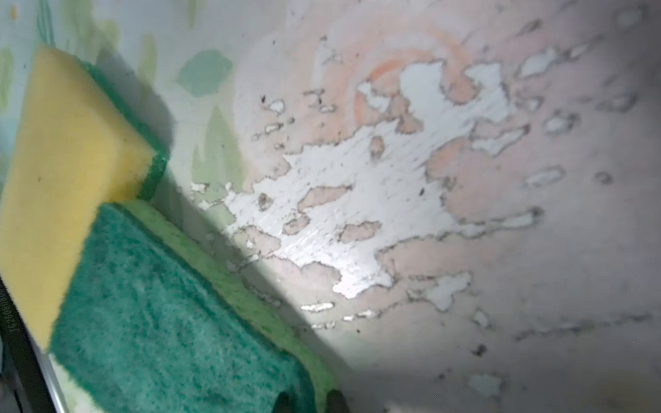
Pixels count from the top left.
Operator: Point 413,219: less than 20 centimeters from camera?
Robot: yes
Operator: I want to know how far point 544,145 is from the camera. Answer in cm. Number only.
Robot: 7
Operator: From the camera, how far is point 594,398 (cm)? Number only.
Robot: 7
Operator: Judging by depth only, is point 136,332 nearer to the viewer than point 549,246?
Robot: no
